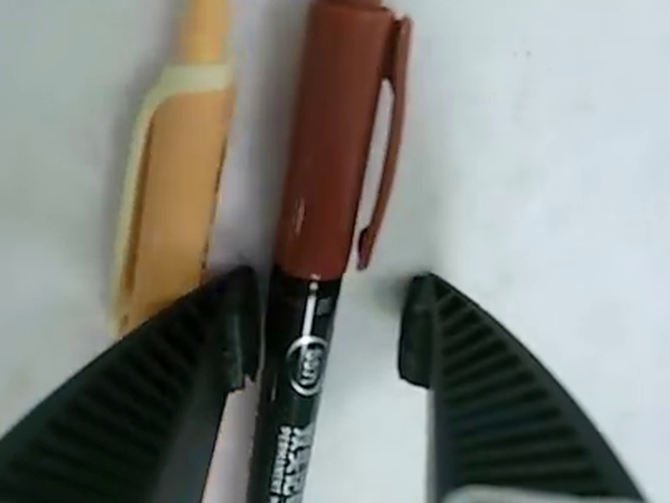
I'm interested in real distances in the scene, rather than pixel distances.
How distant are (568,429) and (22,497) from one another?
0.067 meters

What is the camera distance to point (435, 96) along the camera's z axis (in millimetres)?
132

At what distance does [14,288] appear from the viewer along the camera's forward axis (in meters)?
0.141

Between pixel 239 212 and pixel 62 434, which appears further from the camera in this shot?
pixel 239 212

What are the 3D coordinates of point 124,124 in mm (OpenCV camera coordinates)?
(-37, -22, 129)

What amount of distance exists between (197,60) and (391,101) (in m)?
0.034

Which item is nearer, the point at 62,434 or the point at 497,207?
the point at 62,434

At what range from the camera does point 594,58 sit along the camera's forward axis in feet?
0.432

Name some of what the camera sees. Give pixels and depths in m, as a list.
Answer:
- brown marker (336, 153): 0.125 m
- orange pen (176, 169): 0.128 m

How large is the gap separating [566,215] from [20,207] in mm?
101

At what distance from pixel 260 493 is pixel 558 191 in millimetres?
84

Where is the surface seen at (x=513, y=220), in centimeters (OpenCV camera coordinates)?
(3.4, -0.6, 14.5)

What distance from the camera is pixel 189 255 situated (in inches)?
5.37

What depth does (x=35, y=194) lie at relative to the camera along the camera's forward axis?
13.1cm

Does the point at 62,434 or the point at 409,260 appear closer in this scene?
the point at 62,434

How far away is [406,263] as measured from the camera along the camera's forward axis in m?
0.147

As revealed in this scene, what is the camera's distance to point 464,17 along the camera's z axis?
126 millimetres

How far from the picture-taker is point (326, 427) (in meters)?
0.166
